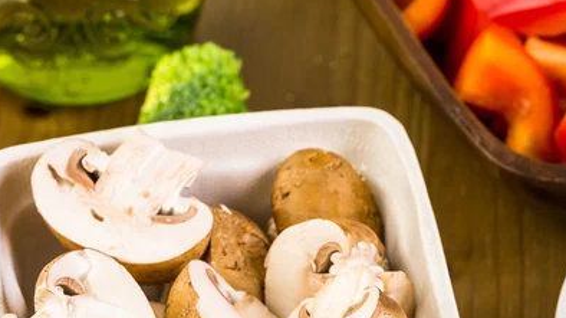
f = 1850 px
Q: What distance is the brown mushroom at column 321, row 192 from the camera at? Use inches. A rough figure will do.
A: 20 in
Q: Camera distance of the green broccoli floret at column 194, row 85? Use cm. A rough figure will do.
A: 57 cm
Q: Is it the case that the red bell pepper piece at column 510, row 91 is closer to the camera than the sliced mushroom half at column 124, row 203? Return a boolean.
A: False
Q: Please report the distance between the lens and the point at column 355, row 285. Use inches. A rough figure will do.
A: 18 in
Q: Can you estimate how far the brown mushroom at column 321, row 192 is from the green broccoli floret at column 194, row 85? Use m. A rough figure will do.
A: 0.09 m
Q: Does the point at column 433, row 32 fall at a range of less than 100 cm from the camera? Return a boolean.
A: True
